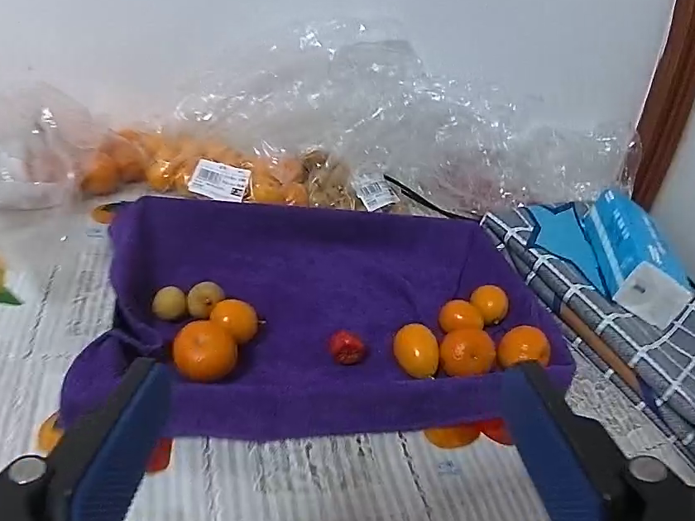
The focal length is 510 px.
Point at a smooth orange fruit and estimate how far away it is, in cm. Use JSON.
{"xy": [205, 352], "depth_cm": 29.6}
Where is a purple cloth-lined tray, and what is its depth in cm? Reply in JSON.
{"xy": [315, 274], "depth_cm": 43.1}
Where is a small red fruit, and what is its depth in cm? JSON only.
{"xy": [347, 349], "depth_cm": 34.5}
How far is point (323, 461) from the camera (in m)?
0.285
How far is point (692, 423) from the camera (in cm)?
31.8
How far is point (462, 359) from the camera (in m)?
0.344
